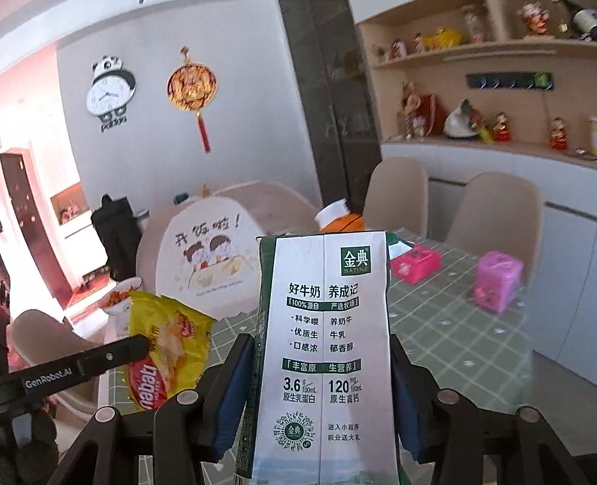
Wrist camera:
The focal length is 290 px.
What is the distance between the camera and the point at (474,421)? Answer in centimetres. The depth is 5.9 centimetres.
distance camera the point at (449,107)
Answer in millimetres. 1357 millimetres.
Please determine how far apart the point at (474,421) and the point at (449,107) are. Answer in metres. About 1.725 metres.
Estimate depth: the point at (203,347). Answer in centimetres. Around 20.3 centimetres.
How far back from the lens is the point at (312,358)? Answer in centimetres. I'd say 9.8 centimetres.
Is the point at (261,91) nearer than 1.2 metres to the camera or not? nope
